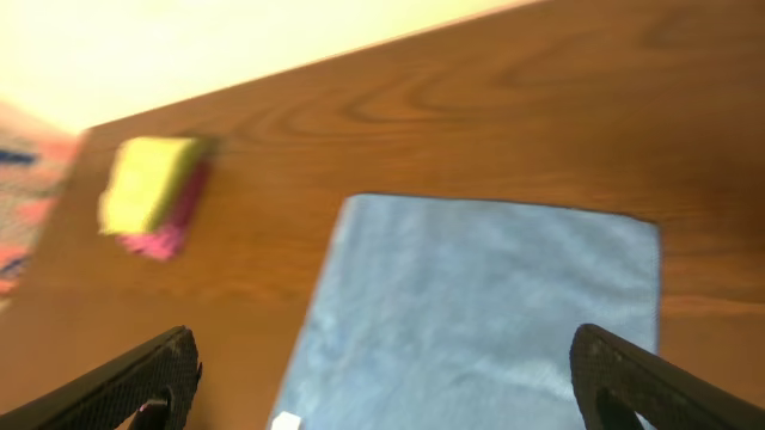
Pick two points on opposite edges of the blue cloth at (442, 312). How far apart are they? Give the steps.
Real size ≈ 31.1 cm
Endpoints: (308, 312), (656, 312)
Size in pixels = 656 − 308 = 348 px
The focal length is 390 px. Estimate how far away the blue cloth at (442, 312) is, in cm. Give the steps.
Depth = focal length × real size / size in pixels = 390 × 31.1 / 348 = 34.9 cm
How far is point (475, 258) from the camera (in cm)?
35.8
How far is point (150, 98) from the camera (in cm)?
74.9
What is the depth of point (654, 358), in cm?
7.3
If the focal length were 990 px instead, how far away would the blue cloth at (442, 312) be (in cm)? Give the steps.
Depth = focal length × real size / size in pixels = 990 × 31.1 / 348 = 88.5 cm
